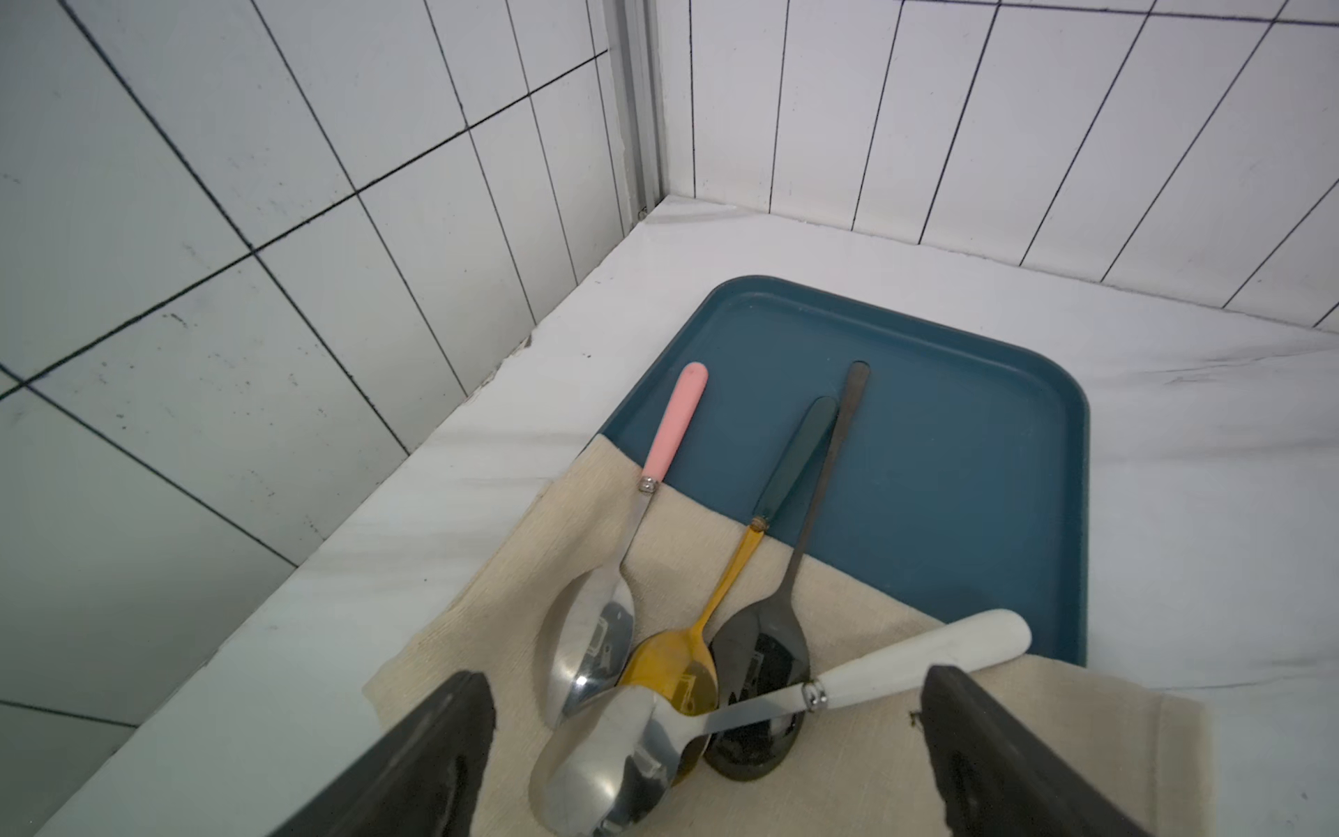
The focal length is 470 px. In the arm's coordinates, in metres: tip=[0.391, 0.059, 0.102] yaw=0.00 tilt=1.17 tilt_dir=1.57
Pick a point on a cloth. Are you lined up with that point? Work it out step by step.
Cloth: pixel (869, 787)
Where the gripper would land, going straight down: (689, 748)
Gap right in the picture ≈ 0.061 m
Gap up in the picture ≈ -0.010 m
Picture right, in the arm's axes = (cos(yaw), sin(yaw)) = (cos(0.00), sin(0.00)) = (1.000, 0.000)
Picture up, in the arm's axes = (-sin(yaw), cos(yaw)) = (0.000, 1.000)
Move = gap right × picture right + gap up × picture up = 0.061 × (1.000, 0.000) + (-0.010) × (0.000, 1.000) = (0.061, -0.010) m
New position = tip + move = (0.391, 0.059) + (0.061, -0.010) = (0.452, 0.049) m
Length of the move = √(0.061² + (-0.010)²) = 0.062 m
Lined up (within 0.02 m)? 0.062 ≥ 0.02, so no
